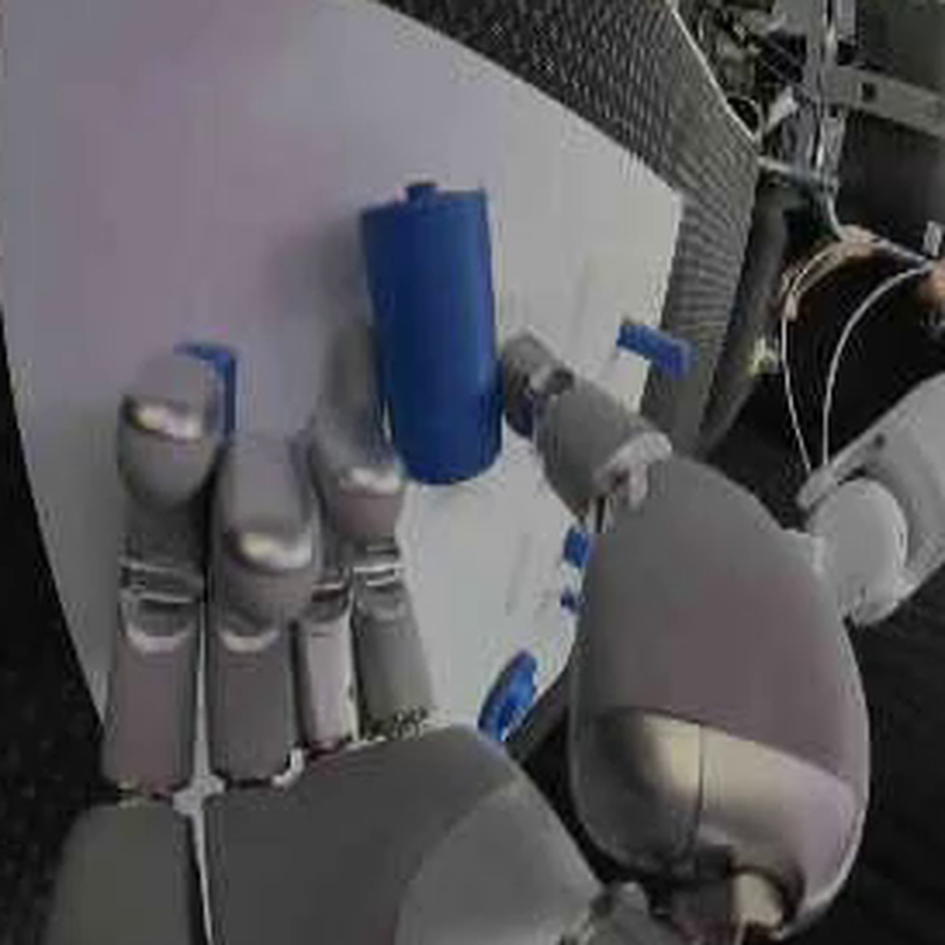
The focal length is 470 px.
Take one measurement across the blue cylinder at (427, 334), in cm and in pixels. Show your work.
Physical size ≈ 3.0 cm
Edge pixels: (377, 340), (494, 327)
Size in pixels = √((494 - 377)² + (340 - 327)²) = 118 px
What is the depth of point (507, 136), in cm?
14.8
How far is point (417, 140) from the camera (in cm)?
12.3
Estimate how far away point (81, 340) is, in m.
0.08
